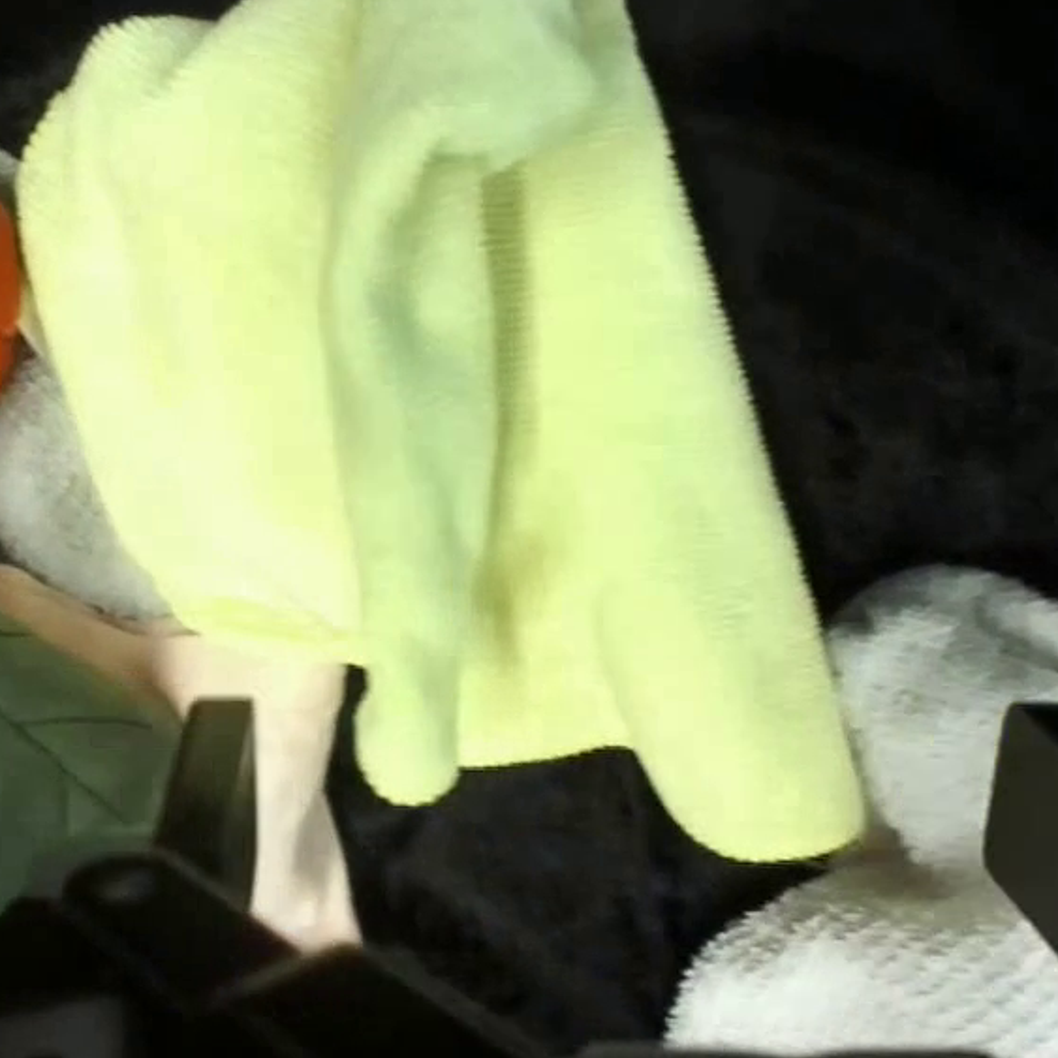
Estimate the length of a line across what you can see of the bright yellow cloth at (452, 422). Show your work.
Actual size ~ 12.5 cm
Opposite edges: (117, 524), (728, 339)
Size in pixels = sqrt((728 - 117)**2 + (524 - 339)**2) = 638 px
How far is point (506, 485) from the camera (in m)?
0.266
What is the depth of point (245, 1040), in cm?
8.9
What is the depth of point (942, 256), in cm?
26.5
